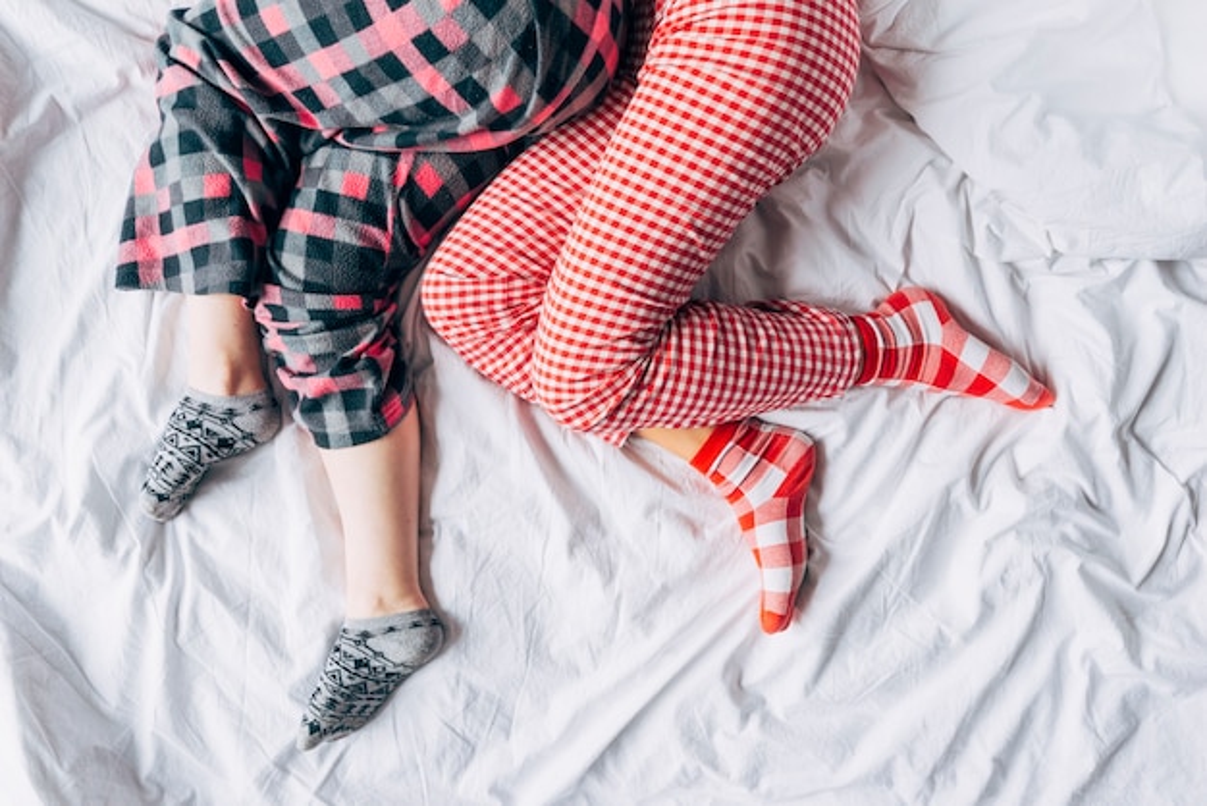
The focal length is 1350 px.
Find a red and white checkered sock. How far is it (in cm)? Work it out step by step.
Location: (766, 504)
Opposite edges: (749, 421), (787, 625)
Size in the image = √((787 - 749)² + (625 - 421)²) = 208 px
True size ≈ 23.9 cm
Depth = focal length × true size / size in the image = 1350 × 23.9 / 208 = 155.1 cm
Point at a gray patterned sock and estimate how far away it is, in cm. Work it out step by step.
Location: (367, 671)
Opposite edges: (297, 747), (429, 610)
Size in the image = √((429 - 297)² + (747 - 610)²) = 190 px
True size ≈ 21.6 cm
Depth = focal length × true size / size in the image = 1350 × 21.6 / 190 = 153.5 cm
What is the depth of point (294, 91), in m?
1.44
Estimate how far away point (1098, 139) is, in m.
1.48
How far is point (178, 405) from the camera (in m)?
1.59
